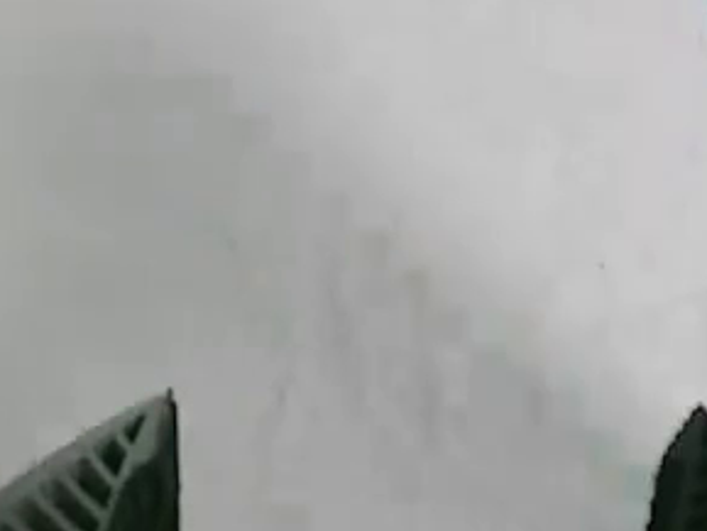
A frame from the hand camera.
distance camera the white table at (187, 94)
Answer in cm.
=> 33.7 cm
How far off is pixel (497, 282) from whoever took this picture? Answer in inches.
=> 12.7 in
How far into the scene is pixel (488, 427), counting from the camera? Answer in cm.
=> 31.0 cm
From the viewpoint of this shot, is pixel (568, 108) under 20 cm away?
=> nope
